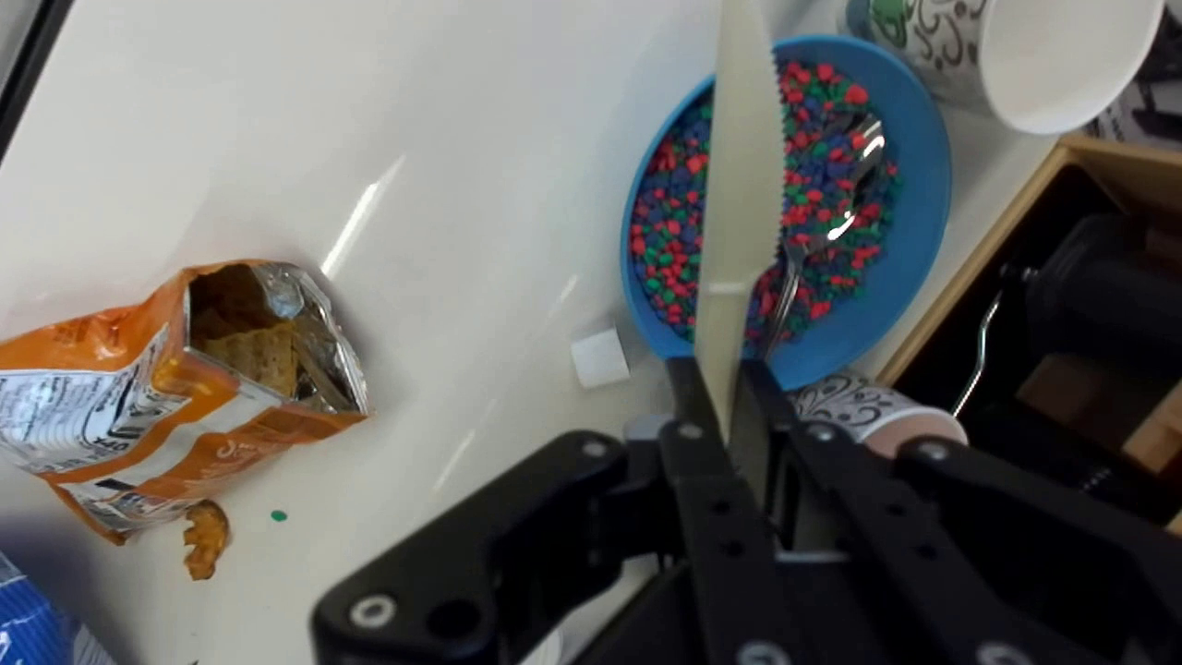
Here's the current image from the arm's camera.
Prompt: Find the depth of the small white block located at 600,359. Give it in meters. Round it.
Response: 0.38 m

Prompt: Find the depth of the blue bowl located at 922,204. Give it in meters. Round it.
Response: 0.32 m

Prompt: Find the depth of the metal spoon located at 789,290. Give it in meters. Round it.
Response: 0.33 m

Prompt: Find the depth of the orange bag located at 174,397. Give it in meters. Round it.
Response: 0.25 m

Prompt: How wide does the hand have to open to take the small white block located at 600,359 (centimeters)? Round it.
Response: 3 cm

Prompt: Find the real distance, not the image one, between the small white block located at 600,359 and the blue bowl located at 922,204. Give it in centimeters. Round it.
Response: 18 cm

